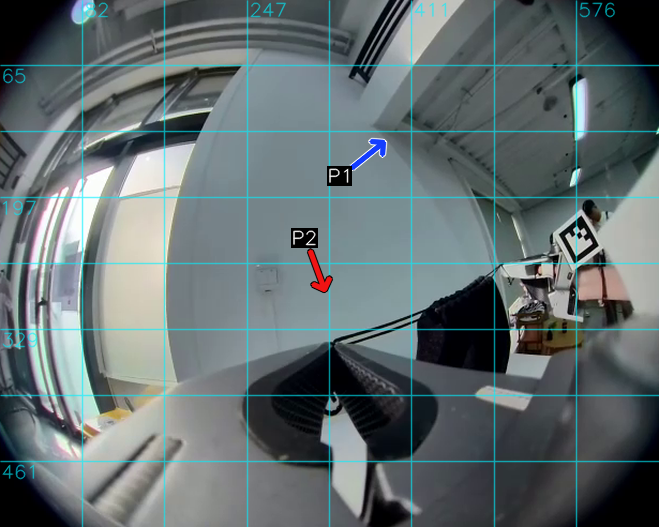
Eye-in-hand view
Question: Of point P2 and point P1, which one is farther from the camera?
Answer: point P1

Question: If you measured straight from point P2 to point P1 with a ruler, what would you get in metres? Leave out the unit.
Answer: 1.175

